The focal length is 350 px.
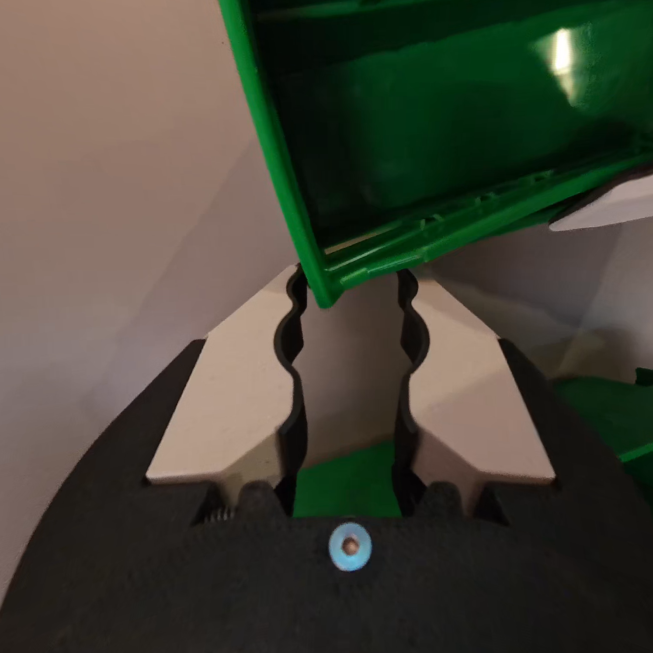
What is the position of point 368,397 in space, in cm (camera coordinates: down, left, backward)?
(4.7, -3.0, -24.6)

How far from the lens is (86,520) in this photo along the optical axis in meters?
0.061

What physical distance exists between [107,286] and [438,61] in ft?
0.715

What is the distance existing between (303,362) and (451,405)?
16.7 centimetres

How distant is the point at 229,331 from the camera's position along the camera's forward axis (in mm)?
98

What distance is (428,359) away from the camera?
0.085m

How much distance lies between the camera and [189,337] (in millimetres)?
225

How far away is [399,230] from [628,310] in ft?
0.816

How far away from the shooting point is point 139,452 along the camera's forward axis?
0.070 m

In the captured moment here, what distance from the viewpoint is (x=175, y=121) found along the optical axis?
0.206 m

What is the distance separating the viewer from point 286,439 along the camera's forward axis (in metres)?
0.073

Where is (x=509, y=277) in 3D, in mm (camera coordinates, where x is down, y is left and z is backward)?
(-38, -135, -246)

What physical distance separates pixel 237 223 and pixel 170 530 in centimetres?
18.9

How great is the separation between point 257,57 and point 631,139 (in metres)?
0.237

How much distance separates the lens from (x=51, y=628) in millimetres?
51

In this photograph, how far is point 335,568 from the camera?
0.050 m

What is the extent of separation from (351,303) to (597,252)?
197mm

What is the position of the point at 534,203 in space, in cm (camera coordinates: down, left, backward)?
(-4.1, -6.8, -10.7)
